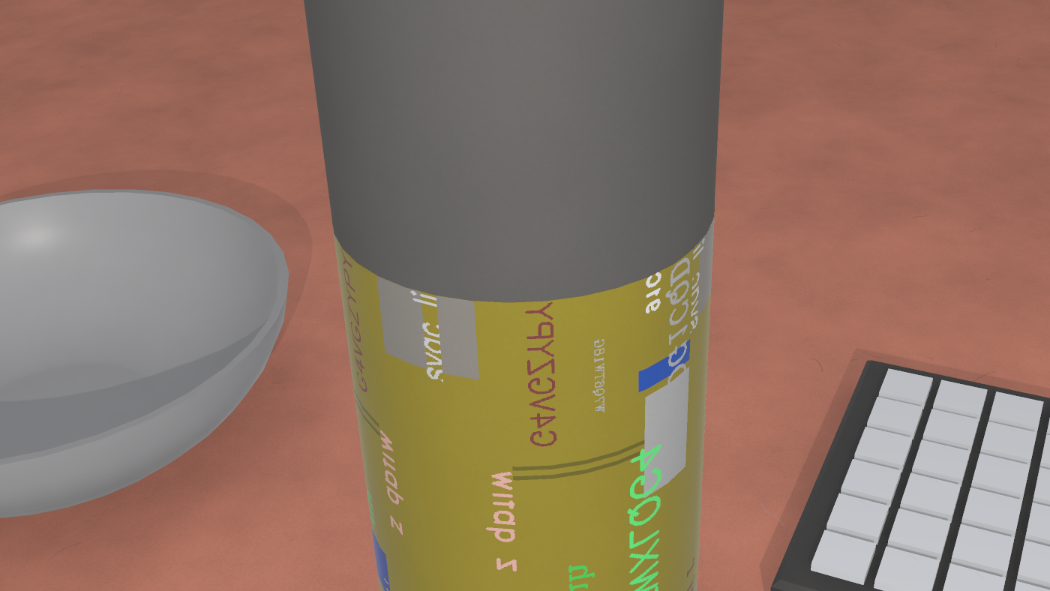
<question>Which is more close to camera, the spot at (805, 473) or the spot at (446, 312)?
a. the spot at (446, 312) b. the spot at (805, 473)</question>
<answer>a.</answer>
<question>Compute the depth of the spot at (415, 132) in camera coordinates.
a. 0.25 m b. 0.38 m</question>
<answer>a.</answer>
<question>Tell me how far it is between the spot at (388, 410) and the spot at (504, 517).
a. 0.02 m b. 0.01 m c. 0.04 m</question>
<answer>c.</answer>
